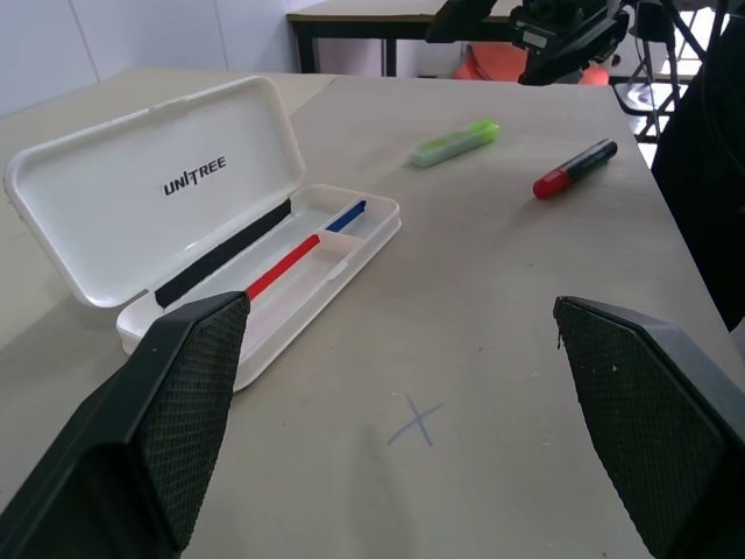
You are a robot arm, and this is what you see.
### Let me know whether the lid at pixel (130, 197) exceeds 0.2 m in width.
No.

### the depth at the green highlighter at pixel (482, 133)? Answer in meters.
0.450 m.

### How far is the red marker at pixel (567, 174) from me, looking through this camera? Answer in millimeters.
361 mm.

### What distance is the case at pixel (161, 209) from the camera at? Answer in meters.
0.256 m.

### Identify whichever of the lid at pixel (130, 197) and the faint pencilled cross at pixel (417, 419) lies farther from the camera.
The lid.

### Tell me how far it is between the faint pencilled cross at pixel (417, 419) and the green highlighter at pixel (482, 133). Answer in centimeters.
34.1 cm.

